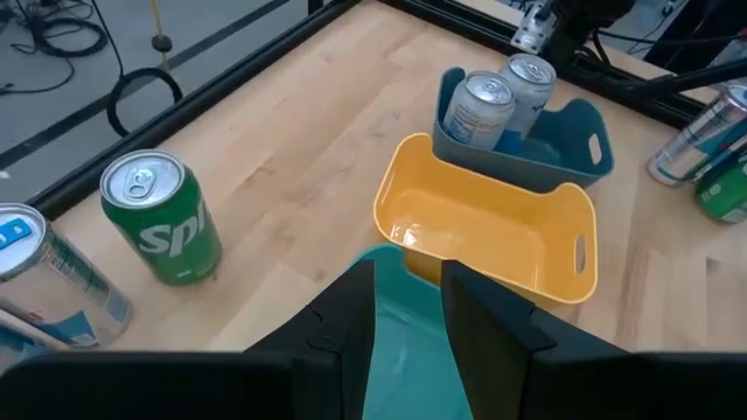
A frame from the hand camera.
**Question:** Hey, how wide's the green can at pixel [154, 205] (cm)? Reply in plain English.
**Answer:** Looks like 6.5 centimetres.

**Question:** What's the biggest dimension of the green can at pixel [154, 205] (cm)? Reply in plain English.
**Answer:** My estimate is 12.9 centimetres.

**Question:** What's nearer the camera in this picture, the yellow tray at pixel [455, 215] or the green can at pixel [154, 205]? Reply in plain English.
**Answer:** Should be the green can.

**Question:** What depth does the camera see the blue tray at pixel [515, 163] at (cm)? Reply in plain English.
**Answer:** 41.3 centimetres from the camera.

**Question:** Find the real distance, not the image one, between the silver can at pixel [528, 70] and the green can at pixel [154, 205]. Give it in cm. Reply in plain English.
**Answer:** About 39.9 centimetres apart.

